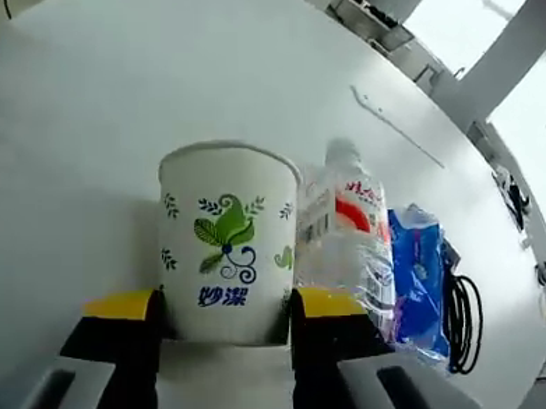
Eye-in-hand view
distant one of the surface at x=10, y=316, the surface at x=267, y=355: The surface at x=267, y=355
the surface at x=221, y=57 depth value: 0.292m
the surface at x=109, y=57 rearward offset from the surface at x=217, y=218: 0.094m
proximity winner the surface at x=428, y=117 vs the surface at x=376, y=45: The surface at x=428, y=117
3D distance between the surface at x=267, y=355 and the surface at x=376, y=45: 3.447m
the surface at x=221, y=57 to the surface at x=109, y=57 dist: 0.131m
